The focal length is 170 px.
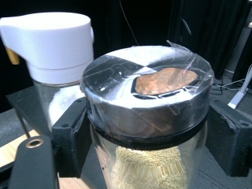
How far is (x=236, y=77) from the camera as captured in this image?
5.949 feet

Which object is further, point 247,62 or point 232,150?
point 247,62

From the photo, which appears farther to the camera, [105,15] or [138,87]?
[105,15]

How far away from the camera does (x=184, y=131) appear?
0.064 m

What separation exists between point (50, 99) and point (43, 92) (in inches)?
0.43

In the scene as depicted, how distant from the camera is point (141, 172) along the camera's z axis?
72mm

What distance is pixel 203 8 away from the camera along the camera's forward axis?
161.4 centimetres

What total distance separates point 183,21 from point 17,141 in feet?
4.294

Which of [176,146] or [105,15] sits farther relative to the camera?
[105,15]

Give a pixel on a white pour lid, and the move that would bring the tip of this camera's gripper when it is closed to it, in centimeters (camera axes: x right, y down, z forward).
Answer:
(52, 47), offset (-8.0, -5.0, 4.9)

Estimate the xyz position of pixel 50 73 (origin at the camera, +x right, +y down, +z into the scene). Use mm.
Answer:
(-76, -21, 175)

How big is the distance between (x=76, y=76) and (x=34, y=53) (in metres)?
0.044

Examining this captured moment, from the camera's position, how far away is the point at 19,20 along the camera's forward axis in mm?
170

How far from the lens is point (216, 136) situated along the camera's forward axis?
3.23 inches

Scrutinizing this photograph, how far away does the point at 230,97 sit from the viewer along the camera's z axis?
1.638 meters

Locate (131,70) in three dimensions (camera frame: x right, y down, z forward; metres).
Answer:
(0.003, -0.011, 0.075)

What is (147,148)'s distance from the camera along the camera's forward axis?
0.065 meters

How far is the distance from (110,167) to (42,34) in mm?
132
